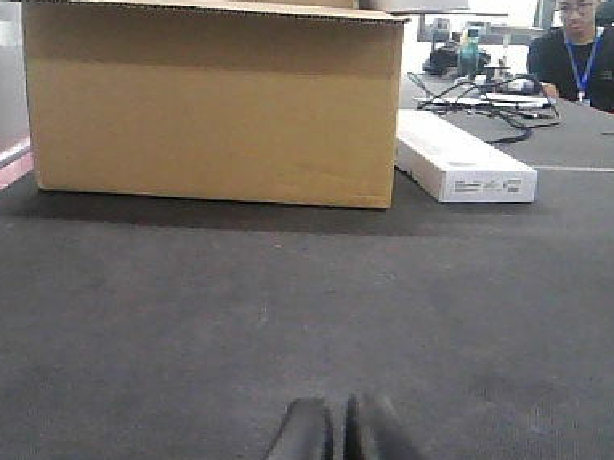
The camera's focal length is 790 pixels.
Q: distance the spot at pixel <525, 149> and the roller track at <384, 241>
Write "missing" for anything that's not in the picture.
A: missing
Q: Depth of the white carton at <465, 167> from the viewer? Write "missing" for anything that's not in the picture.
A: approx. 1095 mm
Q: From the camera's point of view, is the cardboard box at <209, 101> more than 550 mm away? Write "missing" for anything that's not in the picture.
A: yep
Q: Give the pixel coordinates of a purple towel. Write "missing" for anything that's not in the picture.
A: missing
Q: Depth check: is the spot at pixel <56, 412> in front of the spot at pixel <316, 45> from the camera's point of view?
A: yep
